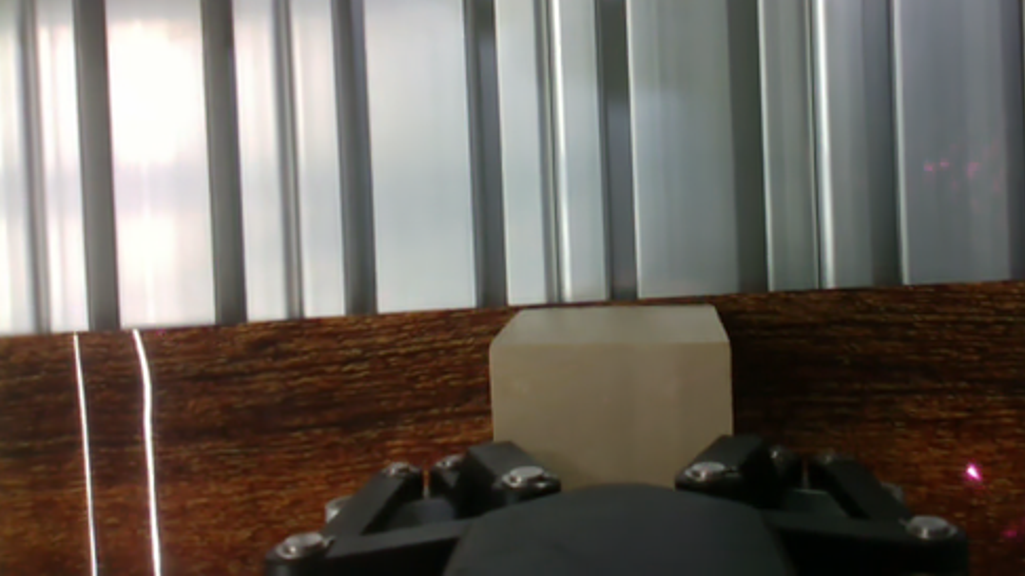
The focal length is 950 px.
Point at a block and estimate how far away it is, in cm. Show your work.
Pixel: (612, 374)
Endpoints: (493, 400), (731, 394)
Size in pixels = √((731 - 493)² + (400 - 394)²) = 238 px
True size ≈ 4.8 cm
Distance = focal length × true size / size in pixels = 950 × 4.8 / 238 = 19.2 cm
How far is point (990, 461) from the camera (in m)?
0.283
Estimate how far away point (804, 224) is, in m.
0.287
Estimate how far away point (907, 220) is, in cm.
28.6
